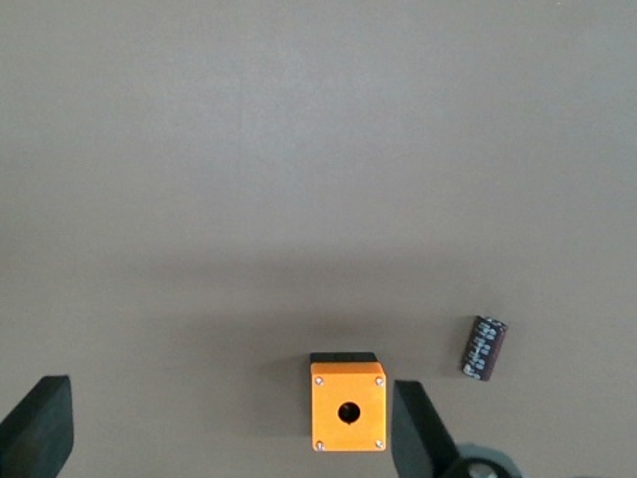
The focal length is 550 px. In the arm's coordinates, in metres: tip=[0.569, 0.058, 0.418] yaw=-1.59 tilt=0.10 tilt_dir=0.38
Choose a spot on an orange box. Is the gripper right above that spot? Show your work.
Orange box: pixel (346, 379)
Where the gripper would land: (274, 239)
Error right in the image ≈ 0.072 m
Error up in the image ≈ -0.138 m
Image right, in the arm's axes = (cos(yaw), sin(yaw)) = (cos(-1.59), sin(-1.59)) = (-0.019, -1.000)
Image up, in the arm's axes = (-sin(yaw), cos(yaw)) = (1.000, -0.019)
Move = error right * image right + error up * image up = 0.072 * (-0.019, -1.000) + (-0.138) * (1.000, -0.019) = (-0.139, -0.069) m
Target = tip + move = (0.569, 0.058) + (-0.139, -0.069) = (0.430, -0.011) m
Length of the move = sqrt((-0.139)^2 + (-0.069)^2) = 0.155 m
Lined up (within 0.02 m)? 0.155 >= 0.02, so no
